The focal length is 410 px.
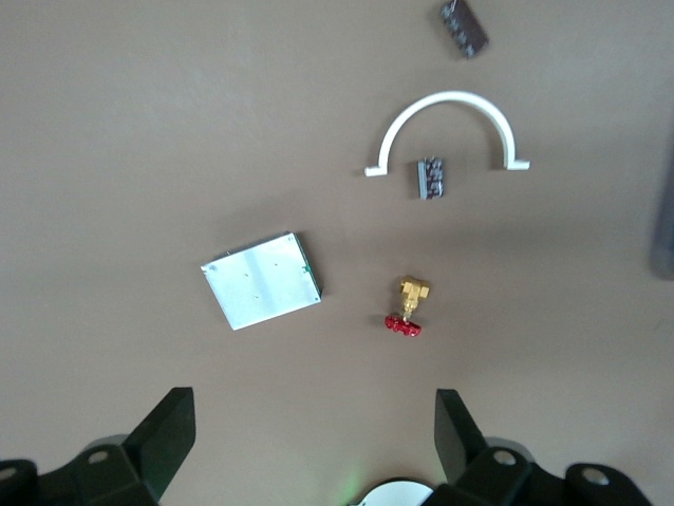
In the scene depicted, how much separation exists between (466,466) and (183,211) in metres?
0.509

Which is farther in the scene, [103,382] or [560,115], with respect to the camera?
[103,382]

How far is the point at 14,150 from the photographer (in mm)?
527

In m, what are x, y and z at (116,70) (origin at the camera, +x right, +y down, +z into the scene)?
(-0.267, -0.221, 0.496)

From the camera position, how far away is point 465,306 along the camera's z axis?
1.889 ft

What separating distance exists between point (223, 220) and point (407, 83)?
0.952 ft

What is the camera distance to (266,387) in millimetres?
623

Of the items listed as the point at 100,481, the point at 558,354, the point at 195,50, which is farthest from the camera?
the point at 558,354

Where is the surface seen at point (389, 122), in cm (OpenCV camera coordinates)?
(6.5, -16.2, 50.6)

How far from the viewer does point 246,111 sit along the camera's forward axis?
506mm

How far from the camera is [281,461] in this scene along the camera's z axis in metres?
0.665

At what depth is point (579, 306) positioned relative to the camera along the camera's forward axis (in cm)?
57.2

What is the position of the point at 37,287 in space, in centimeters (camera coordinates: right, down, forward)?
(-42.8, 5.0, 58.3)

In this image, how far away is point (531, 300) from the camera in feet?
1.872

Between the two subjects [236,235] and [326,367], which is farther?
[326,367]

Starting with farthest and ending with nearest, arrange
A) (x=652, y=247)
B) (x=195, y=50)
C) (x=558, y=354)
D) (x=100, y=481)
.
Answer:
(x=558, y=354) → (x=652, y=247) → (x=195, y=50) → (x=100, y=481)

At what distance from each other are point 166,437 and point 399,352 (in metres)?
0.502

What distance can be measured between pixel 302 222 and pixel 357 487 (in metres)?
0.460

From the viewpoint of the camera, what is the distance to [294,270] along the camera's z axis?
1.723 ft

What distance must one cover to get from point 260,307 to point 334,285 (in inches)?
4.16

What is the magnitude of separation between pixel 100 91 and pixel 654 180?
705 mm

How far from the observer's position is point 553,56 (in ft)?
1.573
